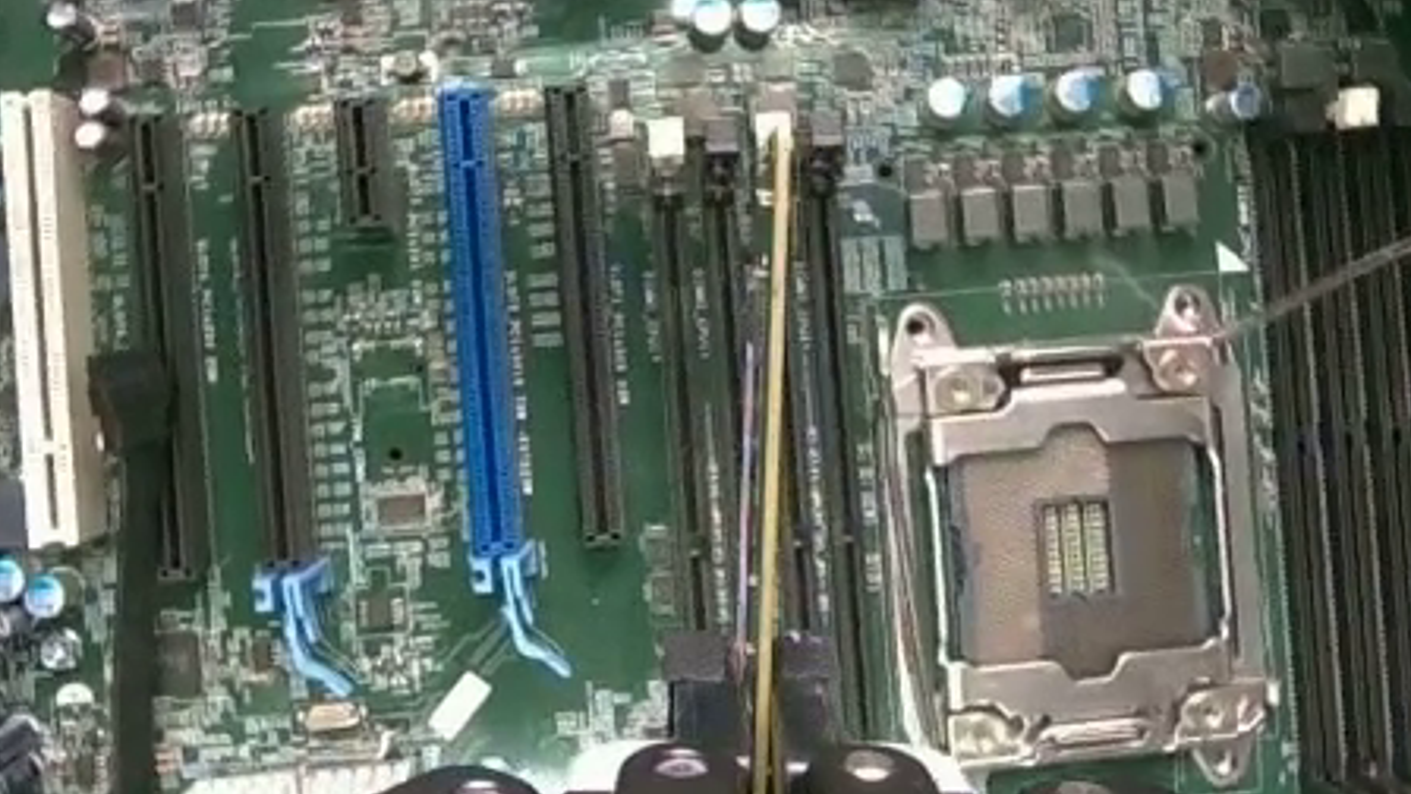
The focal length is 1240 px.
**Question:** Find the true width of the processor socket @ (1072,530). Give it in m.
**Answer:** 0.076 metres.

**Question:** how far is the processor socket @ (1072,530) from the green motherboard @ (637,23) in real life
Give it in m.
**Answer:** 0.136 metres.

